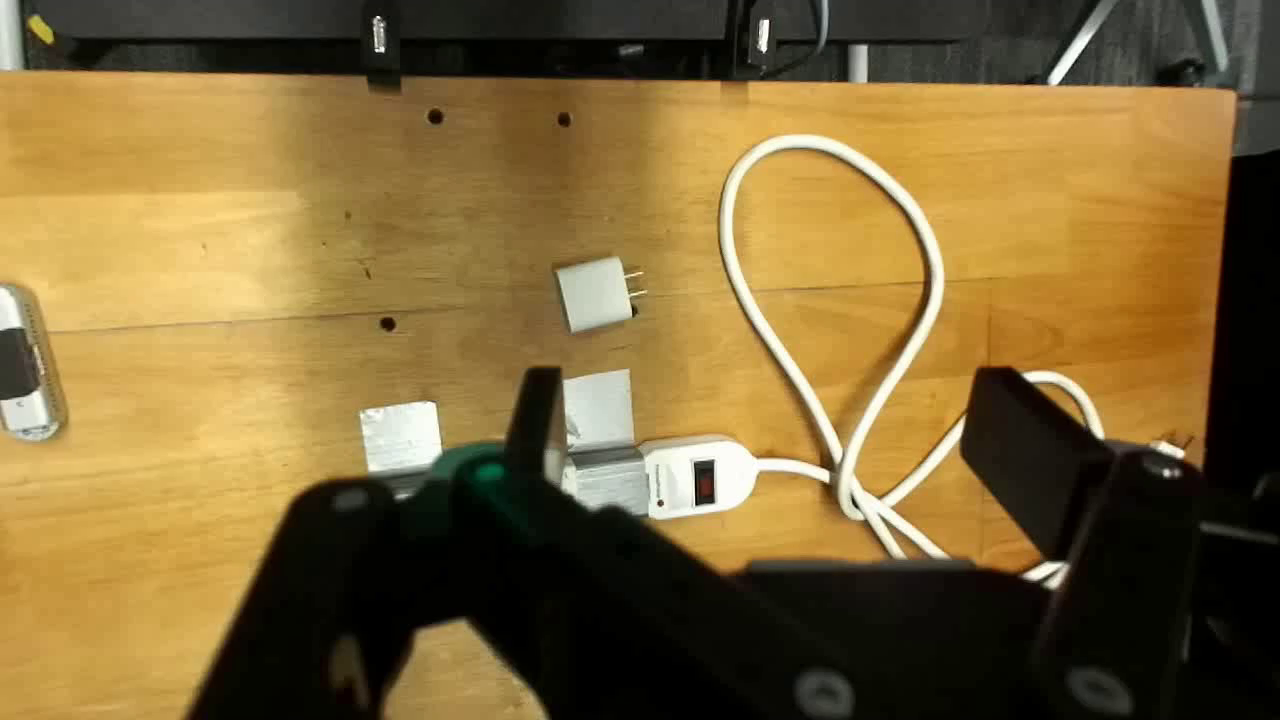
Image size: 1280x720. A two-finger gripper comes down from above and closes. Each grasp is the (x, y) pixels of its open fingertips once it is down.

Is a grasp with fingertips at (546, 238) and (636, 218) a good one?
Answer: No

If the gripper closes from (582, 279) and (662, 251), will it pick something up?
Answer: No

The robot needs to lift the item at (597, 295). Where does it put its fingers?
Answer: [[545, 304], [635, 282]]

